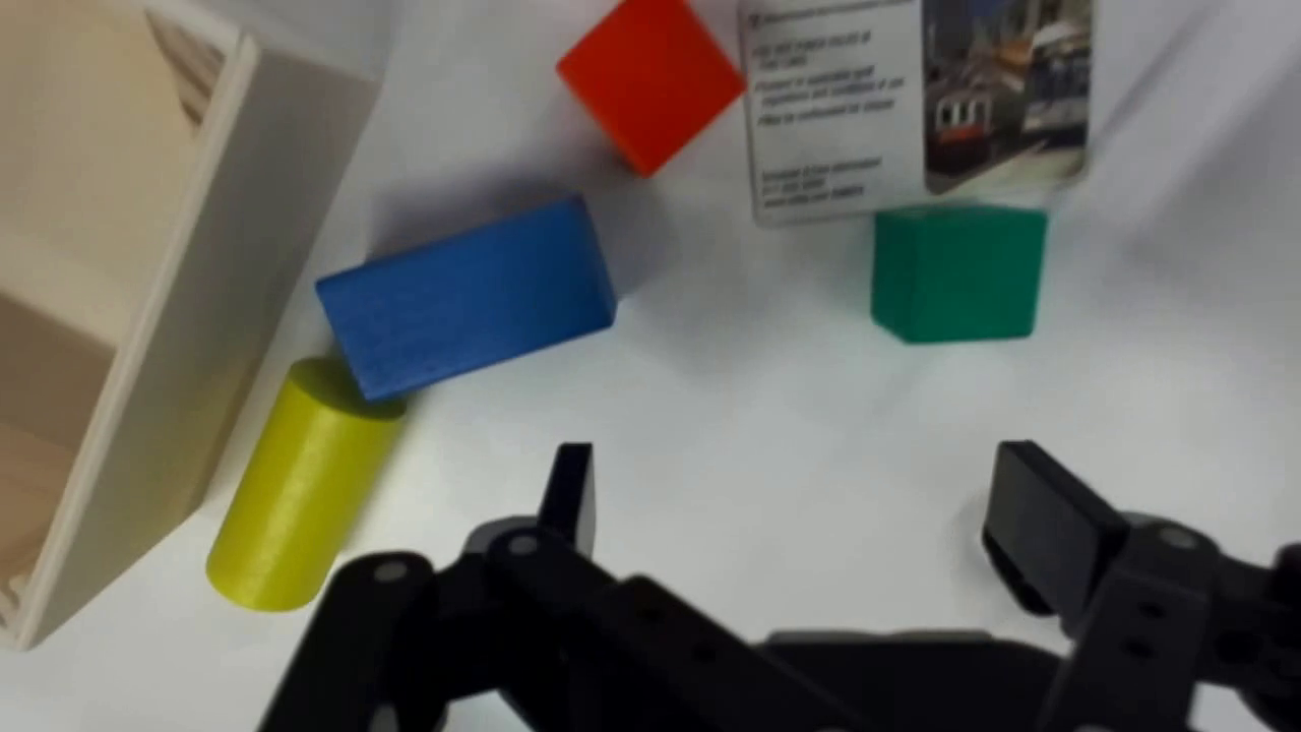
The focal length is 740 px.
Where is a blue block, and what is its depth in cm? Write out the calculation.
Pixel: (453, 306)
Edge pixels: (448, 239), (489, 364)
Apparent size = sqrt((489 - 448)^2 + (364 - 239)^2) = 132 px
Actual size ≈ 2.9 cm
Depth = focal length * actual size / apparent size = 740 * 2.9 / 132 = 16.3 cm
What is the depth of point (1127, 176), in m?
0.190
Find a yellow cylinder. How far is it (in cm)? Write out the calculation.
Pixel: (327, 438)
Edge pixels: (248, 465), (357, 514)
Apparent size = sqrt((357 - 248)^2 + (514 - 465)^2) = 120 px
Actual size ≈ 2.8 cm
Depth = focal length * actual size / apparent size = 740 * 2.8 / 120 = 17.3 cm
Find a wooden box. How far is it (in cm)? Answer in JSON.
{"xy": [187, 105], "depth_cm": 17.5}
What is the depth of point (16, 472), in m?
0.182
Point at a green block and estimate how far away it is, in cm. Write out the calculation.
Pixel: (959, 252)
Edge pixels: (874, 275), (1040, 275)
Apparent size = 1040 - 874 = 166 px
Actual size ≈ 3.8 cm
Depth = focal length * actual size / apparent size = 740 * 3.8 / 166 = 16.9 cm
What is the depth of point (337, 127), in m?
0.168
